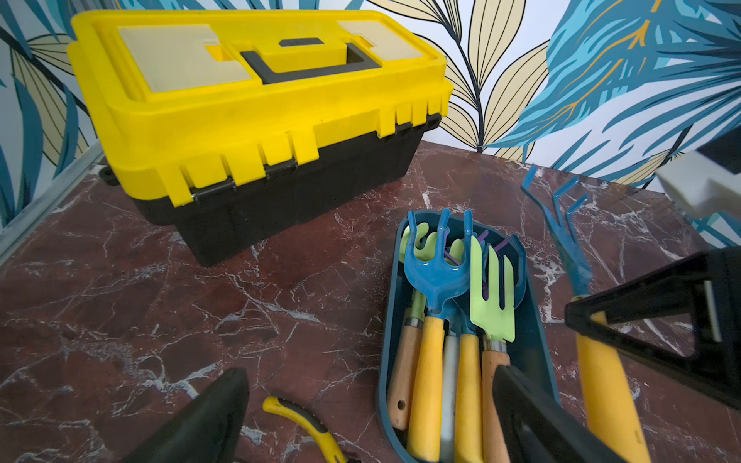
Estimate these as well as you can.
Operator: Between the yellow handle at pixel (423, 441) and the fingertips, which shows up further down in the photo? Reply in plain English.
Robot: In the photo, the yellow handle at pixel (423, 441) appears further down.
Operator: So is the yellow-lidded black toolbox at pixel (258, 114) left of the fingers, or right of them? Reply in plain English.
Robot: The yellow-lidded black toolbox at pixel (258, 114) lies to the gripper's left.
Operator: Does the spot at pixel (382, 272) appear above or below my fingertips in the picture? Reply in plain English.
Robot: The spot at pixel (382, 272) appears above the fingertips in the picture.
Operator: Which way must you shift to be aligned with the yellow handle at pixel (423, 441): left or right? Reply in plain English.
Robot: To bring the tool in line with the yellow handle at pixel (423, 441), nudge it right.
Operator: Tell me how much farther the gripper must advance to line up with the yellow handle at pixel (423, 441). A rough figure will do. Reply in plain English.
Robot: The forward distance from the fingertips along the gripper's pointing direction to the yellow handle at pixel (423, 441) is 5 cm.
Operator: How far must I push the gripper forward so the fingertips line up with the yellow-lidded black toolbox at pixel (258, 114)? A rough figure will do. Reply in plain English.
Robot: Along where the gripper points, the separation between its tips and the yellow-lidded black toolbox at pixel (258, 114) is 16 cm.
